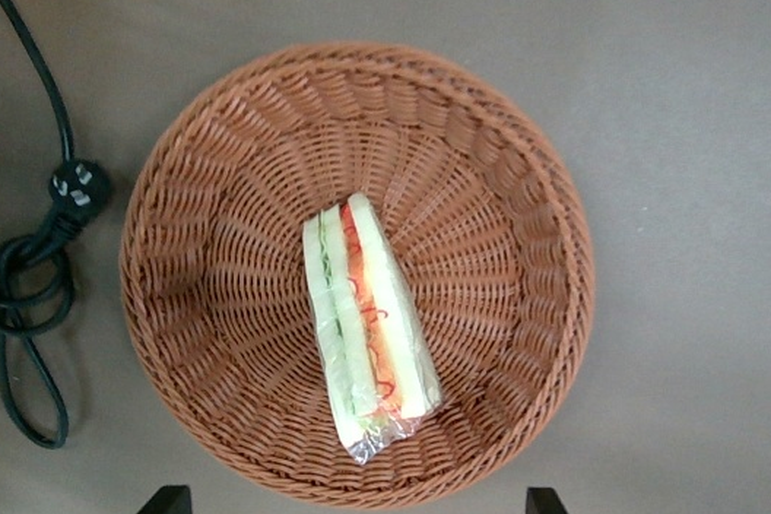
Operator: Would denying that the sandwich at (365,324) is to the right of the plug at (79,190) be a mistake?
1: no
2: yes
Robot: 2
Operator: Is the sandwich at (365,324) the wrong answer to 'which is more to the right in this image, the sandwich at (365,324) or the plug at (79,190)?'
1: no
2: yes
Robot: 1
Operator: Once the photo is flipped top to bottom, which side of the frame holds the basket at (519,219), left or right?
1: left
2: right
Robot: 2
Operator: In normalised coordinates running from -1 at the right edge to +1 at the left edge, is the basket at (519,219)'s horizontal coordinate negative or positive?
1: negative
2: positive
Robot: 1
